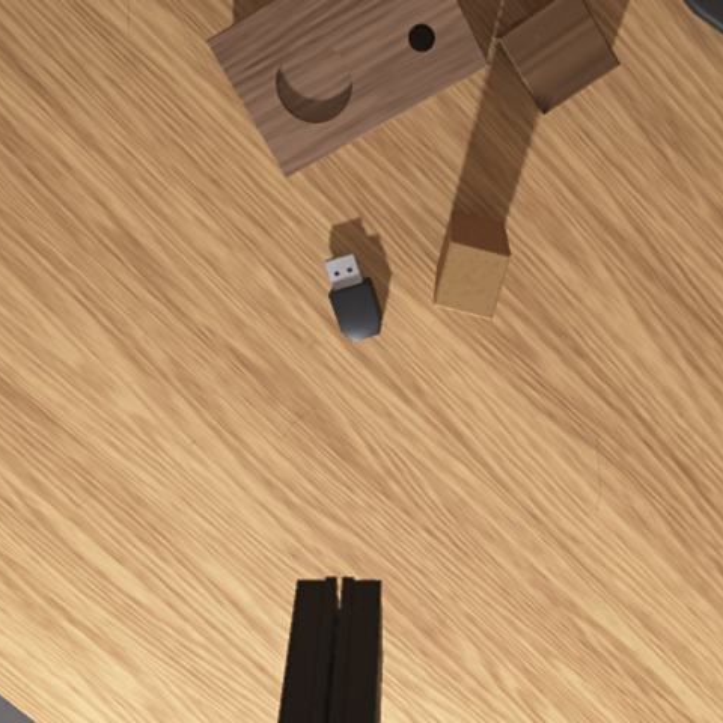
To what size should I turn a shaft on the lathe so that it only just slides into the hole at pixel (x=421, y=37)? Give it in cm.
1
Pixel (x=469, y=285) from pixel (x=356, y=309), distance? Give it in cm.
6
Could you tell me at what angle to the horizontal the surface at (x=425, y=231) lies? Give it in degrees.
0
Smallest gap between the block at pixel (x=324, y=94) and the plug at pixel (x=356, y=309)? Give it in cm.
4
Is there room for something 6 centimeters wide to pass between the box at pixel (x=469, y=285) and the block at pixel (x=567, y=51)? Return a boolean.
False
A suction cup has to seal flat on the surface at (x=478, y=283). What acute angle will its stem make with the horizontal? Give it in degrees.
90
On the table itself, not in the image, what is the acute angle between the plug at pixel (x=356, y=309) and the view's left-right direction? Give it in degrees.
71
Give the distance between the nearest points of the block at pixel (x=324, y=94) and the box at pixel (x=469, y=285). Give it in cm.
4
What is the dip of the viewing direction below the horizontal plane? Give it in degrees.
69
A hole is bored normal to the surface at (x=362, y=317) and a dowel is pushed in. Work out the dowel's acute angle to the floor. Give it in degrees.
89
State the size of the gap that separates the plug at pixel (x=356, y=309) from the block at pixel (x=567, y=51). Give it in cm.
9
